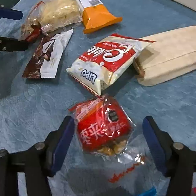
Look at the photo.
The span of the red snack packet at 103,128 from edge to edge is four centimetres.
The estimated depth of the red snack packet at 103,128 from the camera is ten centimetres.
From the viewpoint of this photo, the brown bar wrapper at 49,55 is fifteen centimetres away.
